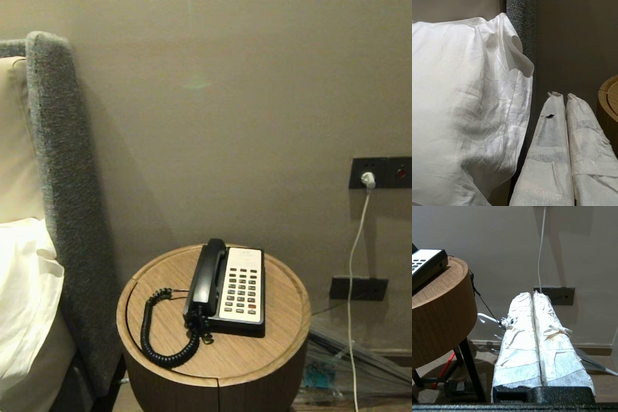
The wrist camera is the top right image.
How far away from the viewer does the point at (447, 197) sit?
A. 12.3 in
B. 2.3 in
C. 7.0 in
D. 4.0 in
A.
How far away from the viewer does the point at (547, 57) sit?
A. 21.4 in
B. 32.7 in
B.
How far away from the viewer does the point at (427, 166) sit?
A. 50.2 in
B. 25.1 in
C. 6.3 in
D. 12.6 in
D.
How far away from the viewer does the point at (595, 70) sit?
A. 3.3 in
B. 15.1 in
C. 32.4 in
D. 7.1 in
C.
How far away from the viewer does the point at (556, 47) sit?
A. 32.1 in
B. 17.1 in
A.
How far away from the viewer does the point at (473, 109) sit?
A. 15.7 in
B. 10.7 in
A.
